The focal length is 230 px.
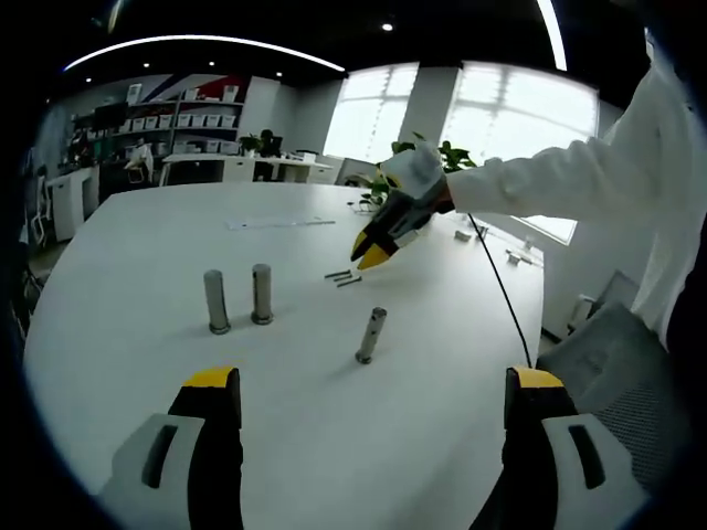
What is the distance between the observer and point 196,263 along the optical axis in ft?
0.953

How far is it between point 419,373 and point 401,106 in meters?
3.591

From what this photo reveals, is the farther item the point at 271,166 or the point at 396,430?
the point at 271,166

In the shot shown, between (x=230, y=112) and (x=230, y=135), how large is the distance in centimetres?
55.0

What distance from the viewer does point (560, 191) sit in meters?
0.218

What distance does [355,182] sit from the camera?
2019 millimetres

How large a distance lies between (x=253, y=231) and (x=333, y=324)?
308 mm

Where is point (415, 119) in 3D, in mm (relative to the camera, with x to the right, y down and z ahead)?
(617, -1951, 2552)

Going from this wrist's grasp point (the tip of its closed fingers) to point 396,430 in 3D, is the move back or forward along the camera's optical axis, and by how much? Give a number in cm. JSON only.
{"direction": "forward", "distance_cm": 4.7}

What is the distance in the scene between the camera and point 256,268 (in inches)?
8.36

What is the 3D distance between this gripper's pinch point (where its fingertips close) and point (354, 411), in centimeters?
8.7

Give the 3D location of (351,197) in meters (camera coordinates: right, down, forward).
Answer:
(-0.080, -0.348, 1.085)

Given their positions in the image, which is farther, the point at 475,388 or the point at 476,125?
the point at 476,125

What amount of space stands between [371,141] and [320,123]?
5.295 ft

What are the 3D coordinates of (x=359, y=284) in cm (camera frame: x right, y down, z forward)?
(-1.4, 2.4, 37.1)

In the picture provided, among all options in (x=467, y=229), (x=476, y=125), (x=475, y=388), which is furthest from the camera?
(x=476, y=125)

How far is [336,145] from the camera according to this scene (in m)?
3.824

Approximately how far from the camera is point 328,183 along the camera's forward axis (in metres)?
3.336

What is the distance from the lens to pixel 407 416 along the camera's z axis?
0.178 m

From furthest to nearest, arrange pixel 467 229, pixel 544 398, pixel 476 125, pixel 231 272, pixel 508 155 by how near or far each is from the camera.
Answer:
1. pixel 476 125
2. pixel 508 155
3. pixel 467 229
4. pixel 231 272
5. pixel 544 398

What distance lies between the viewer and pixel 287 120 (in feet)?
15.098

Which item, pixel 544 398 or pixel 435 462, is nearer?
pixel 544 398

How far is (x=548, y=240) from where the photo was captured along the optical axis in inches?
70.29

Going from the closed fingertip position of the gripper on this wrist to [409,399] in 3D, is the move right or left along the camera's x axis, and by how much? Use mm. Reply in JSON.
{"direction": "right", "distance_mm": 35}

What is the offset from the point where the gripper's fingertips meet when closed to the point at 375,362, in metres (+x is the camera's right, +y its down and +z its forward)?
(0.003, 0.039, 0.116)

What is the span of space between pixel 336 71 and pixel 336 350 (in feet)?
16.760

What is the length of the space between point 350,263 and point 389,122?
3378mm
